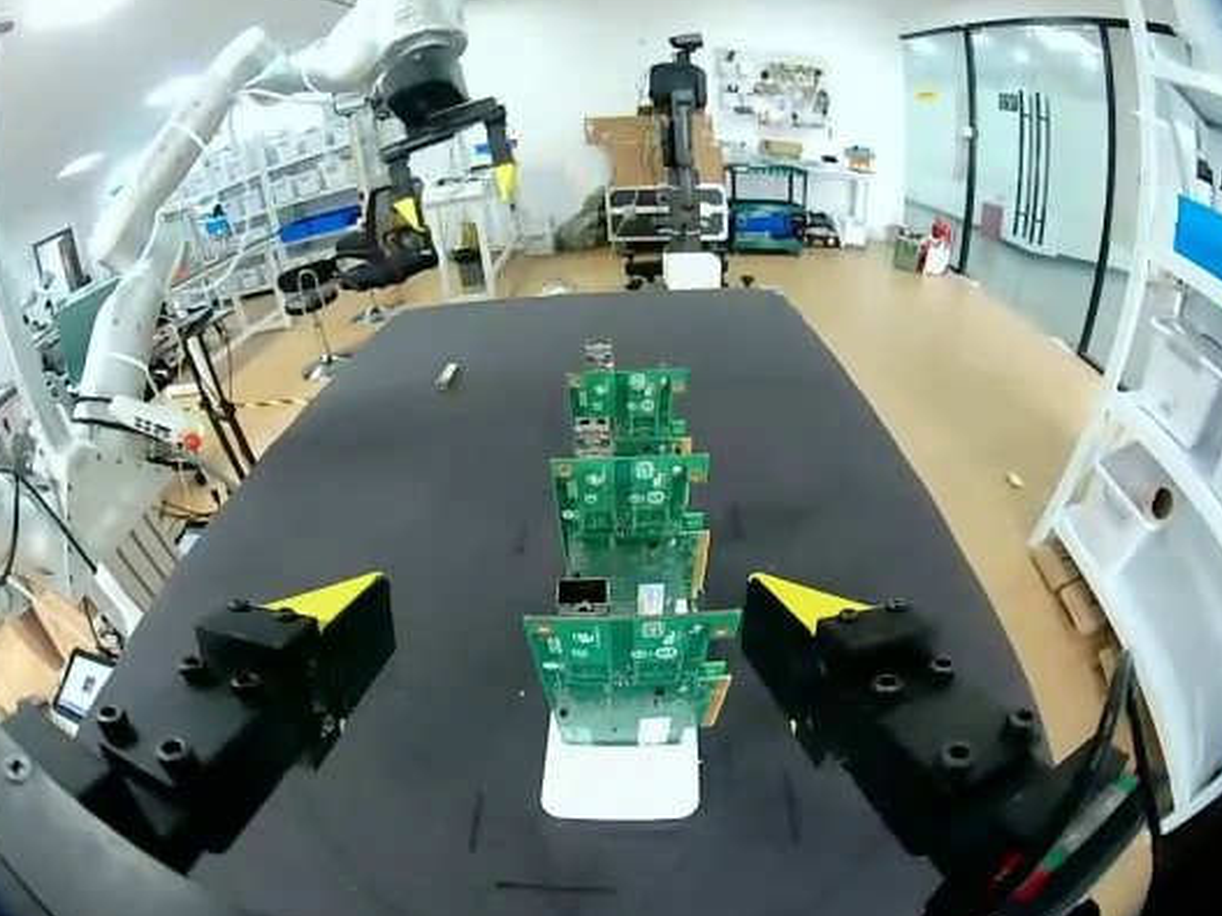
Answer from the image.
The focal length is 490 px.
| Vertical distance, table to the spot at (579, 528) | 10.3cm |
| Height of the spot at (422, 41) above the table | 40.0cm |
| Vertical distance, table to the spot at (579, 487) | 13.1cm |
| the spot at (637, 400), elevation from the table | 12.8cm |
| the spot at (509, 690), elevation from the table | 0.0cm |
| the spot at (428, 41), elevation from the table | 39.9cm |
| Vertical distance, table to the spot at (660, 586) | 6.0cm |
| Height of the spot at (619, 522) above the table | 10.7cm |
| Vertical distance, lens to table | 26.7cm |
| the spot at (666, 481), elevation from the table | 13.3cm |
